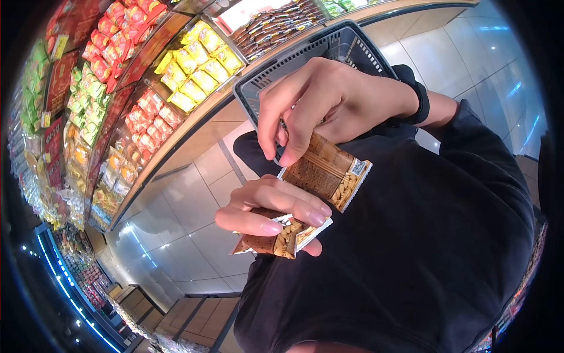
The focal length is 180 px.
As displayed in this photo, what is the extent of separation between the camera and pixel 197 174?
1.390 meters

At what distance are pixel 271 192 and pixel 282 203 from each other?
0.013m

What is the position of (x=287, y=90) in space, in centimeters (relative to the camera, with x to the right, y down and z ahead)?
(0.9, -6.5, 12.5)

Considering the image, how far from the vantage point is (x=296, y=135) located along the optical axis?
0.126 m

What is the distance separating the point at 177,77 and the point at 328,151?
59.4cm

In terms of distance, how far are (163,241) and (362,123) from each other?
228.2cm

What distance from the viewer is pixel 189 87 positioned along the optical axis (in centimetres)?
50.7

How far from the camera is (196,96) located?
52.7 centimetres

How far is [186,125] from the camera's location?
2.128 feet

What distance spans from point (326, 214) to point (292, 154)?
0.064 metres

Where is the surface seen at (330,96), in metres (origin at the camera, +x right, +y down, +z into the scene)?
(0.037, -0.055, 0.112)

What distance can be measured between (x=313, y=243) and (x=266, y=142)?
9.7 centimetres

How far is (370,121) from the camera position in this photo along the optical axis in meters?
0.141

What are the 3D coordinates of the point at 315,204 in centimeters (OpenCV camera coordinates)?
(3.5, 2.4, 15.7)

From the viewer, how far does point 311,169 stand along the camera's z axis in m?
0.149

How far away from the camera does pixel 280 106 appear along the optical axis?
0.429 feet

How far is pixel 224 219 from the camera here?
0.134 metres
